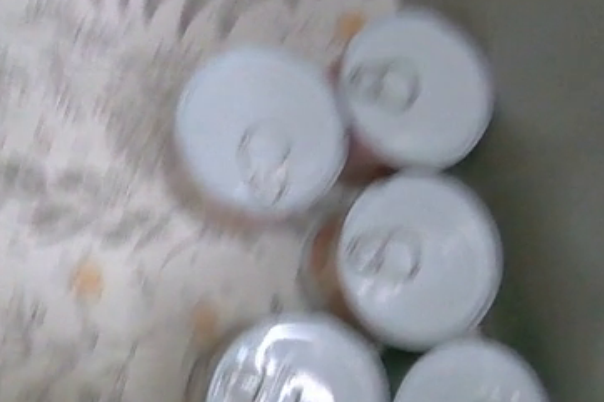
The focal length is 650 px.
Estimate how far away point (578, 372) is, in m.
0.275
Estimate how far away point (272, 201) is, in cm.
27.1
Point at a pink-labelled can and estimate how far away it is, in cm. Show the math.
Position in the image: (261, 139)
Endpoints: (174, 136), (346, 136)
Size in pixels = 346 - 174 = 172 px
Real size: about 7.4 cm
Depth = focal length * real size / size in pixels = 650 * 7.4 / 172 = 28.0 cm
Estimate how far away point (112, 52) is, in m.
0.328
